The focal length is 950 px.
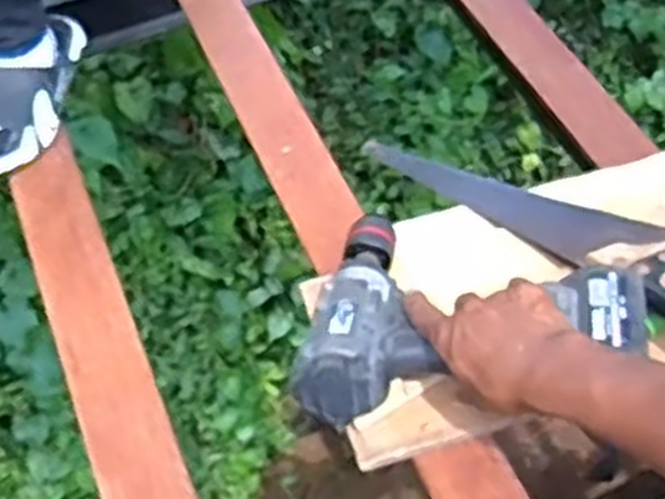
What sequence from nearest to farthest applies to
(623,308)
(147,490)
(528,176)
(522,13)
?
1. (623,308)
2. (147,490)
3. (522,13)
4. (528,176)

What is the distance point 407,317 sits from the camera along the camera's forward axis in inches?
28.86

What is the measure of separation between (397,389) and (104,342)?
0.27m

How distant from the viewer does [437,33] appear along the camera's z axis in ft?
6.87

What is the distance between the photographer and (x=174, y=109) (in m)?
2.10

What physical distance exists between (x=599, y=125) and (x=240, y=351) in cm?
179.8

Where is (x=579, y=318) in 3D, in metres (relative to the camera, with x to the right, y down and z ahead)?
(0.182, 0.051, 0.685)

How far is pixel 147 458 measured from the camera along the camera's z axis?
0.77 m

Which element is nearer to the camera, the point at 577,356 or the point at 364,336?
the point at 577,356

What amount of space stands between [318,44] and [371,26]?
0.12 meters

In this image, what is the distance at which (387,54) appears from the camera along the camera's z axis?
2116 mm

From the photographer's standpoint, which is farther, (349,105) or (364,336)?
(349,105)

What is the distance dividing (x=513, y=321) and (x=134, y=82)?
157.3 centimetres

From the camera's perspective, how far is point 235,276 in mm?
2489

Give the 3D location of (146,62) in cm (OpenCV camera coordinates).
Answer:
(-37.3, -38.3, 205.3)

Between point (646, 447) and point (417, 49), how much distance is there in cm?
170.0

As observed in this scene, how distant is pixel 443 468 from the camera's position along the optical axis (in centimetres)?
72.4

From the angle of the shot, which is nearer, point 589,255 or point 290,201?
point 589,255

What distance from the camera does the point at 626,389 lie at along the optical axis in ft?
1.72

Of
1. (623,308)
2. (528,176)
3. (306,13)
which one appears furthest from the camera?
(528,176)

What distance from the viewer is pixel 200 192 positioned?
217.9 centimetres

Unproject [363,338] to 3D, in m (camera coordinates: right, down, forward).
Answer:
(0.024, 0.066, 0.703)

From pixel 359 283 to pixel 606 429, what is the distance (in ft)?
0.87
